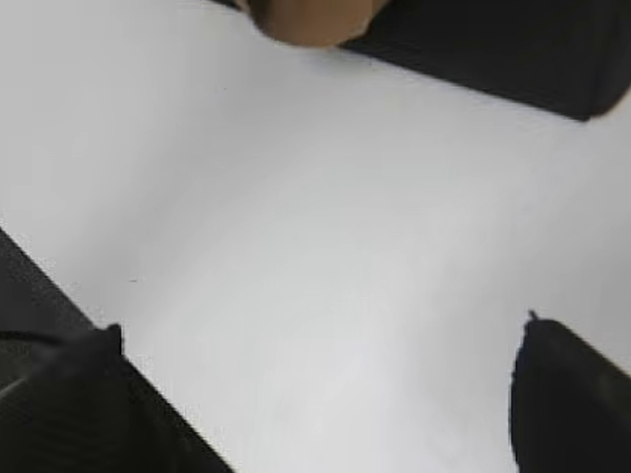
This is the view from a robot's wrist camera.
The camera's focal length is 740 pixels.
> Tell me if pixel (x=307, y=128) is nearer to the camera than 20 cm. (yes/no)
No
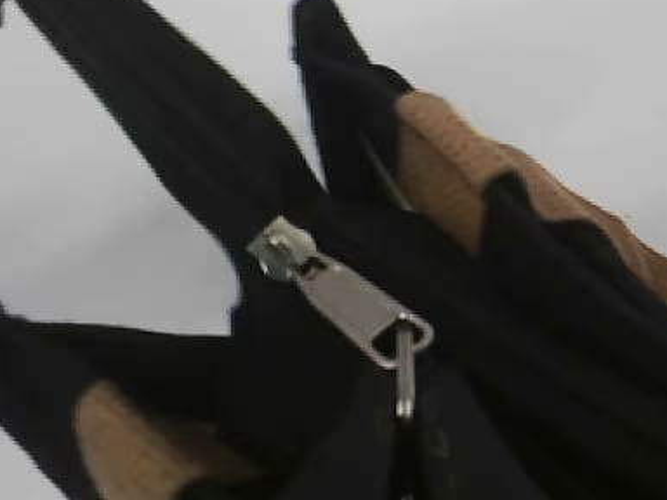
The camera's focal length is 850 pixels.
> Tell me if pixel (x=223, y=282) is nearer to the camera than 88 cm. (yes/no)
Yes
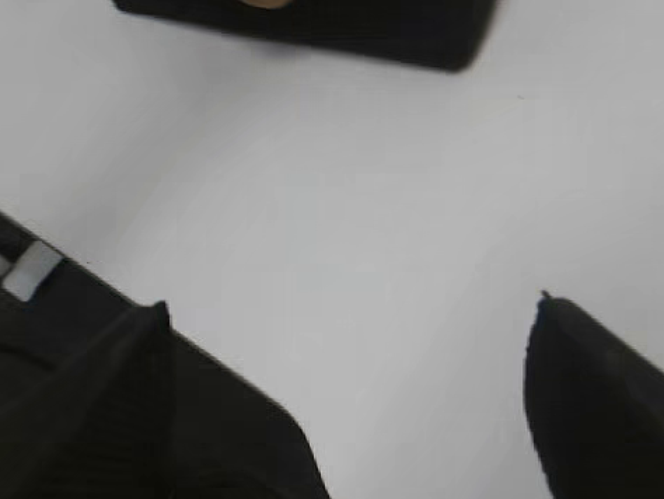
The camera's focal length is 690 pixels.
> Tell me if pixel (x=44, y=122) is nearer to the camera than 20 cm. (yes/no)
No
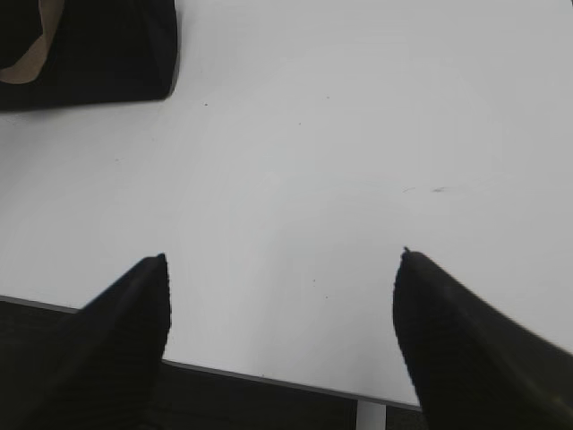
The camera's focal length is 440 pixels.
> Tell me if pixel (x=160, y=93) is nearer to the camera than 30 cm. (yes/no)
No
